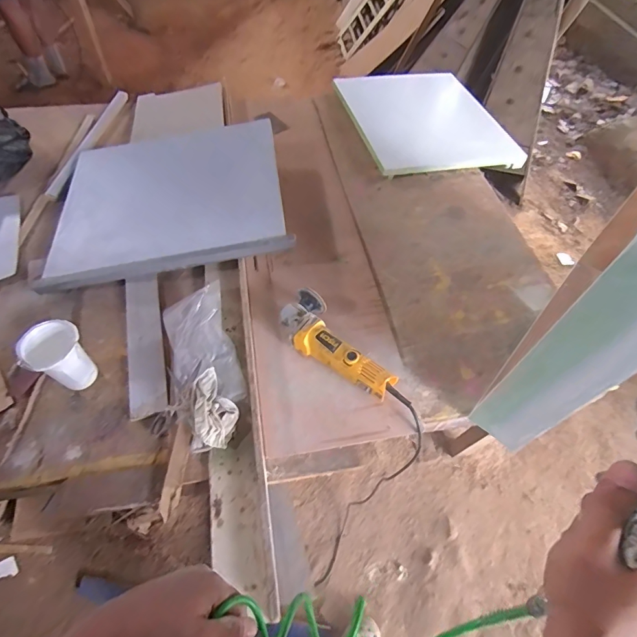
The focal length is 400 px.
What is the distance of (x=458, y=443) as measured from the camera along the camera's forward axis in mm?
1330

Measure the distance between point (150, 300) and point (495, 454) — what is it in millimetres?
1294

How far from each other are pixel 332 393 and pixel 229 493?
0.825 ft

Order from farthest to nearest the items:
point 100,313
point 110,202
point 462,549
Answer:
point 462,549, point 110,202, point 100,313

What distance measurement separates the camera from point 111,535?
127.1cm

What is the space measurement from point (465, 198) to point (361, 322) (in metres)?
0.543

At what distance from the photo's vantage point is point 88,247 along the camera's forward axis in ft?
2.906

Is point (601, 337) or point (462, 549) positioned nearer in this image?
point (601, 337)

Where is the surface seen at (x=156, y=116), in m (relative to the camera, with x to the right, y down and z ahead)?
(-0.500, -0.622, 1.222)

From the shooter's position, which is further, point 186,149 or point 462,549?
point 462,549

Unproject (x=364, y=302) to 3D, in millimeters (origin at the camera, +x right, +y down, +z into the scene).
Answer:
(102, -35, 870)

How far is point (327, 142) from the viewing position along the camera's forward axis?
122.8 cm

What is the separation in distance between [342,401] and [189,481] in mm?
298

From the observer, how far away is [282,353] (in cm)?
80.4

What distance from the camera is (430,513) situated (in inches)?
54.22

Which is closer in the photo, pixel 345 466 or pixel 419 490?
pixel 345 466

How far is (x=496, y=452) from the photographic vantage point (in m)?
1.452

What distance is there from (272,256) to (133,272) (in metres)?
0.309

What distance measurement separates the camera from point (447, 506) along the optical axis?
1.389 metres

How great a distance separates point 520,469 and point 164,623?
1428 millimetres

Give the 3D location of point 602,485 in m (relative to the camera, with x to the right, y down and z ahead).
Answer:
(0.208, 0.122, 0.290)

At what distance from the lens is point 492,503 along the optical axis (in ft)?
4.638

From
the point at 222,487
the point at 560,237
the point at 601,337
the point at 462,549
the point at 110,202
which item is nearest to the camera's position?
the point at 601,337
